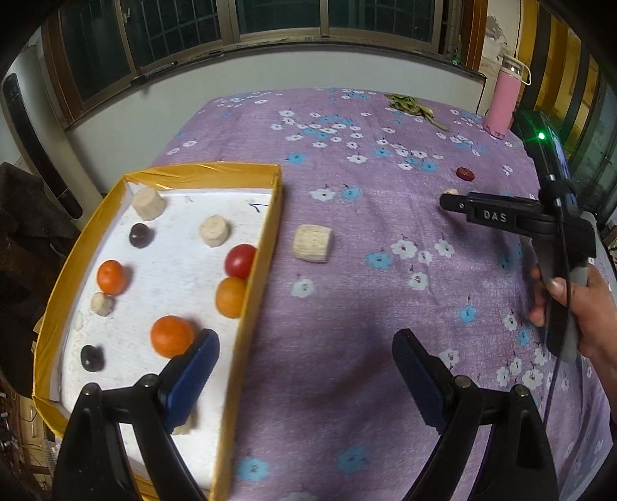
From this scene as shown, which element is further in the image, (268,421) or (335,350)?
(335,350)

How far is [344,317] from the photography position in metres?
0.18

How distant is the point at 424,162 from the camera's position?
291mm

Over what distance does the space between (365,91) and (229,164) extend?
0.46m

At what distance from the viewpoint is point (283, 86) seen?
0.94 meters

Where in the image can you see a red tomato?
[239,261]

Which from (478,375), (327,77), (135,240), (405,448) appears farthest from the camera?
(327,77)

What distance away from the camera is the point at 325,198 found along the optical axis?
25.2 cm

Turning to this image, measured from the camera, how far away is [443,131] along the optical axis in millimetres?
361

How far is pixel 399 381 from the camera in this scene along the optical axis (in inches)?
5.90

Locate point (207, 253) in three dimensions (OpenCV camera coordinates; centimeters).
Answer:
(-9.4, -1.1, 21.5)

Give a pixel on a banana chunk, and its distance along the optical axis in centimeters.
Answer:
[311,243], 19.1 centimeters

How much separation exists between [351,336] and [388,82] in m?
1.28

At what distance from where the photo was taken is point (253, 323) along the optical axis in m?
0.17

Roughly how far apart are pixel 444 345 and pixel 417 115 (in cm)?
48.0

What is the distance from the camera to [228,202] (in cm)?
25.1

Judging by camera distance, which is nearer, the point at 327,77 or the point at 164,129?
the point at 327,77

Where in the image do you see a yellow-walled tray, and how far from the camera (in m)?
(258,278), 0.170 m

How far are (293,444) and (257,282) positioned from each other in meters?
0.12

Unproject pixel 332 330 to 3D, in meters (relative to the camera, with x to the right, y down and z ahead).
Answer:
(0.021, 0.050, 0.175)
